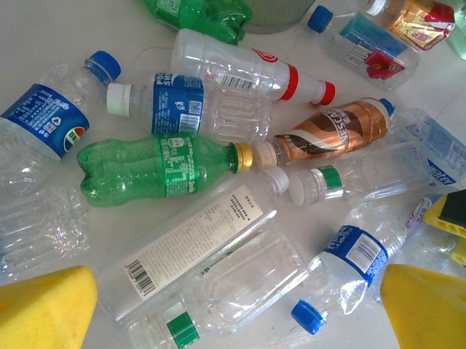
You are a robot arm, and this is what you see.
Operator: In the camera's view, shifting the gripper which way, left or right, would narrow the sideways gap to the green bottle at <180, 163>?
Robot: Left.
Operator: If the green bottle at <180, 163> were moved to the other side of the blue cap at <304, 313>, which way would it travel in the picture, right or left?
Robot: Right.
